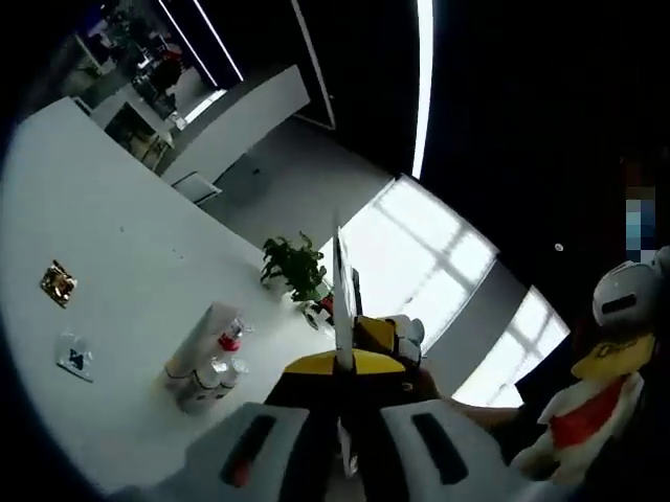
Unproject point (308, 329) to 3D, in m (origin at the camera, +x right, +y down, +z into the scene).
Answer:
(-0.160, 0.413, 1.075)

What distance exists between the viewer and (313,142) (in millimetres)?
3307

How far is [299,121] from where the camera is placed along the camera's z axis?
354.4 centimetres

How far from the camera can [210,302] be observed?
0.524 m

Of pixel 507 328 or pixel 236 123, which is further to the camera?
pixel 236 123

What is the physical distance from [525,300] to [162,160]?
16.621 ft

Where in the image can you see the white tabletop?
(126, 314)

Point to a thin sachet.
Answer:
(342, 314)

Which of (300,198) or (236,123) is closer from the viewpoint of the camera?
(236,123)

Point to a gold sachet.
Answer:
[59,283]

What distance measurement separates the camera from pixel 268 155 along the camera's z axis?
3334mm

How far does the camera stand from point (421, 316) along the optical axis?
2329 mm

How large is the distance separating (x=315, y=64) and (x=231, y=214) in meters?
2.503

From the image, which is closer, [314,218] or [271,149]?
[314,218]

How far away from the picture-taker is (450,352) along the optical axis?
2068mm

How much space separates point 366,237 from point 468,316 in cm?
158.2

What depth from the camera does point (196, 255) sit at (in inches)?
25.56

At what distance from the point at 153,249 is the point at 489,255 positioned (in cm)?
309.2

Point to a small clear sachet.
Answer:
(73, 355)

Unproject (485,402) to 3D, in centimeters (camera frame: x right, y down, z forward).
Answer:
(179.9, 188.2, 176.8)

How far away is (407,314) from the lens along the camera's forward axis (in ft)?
7.774
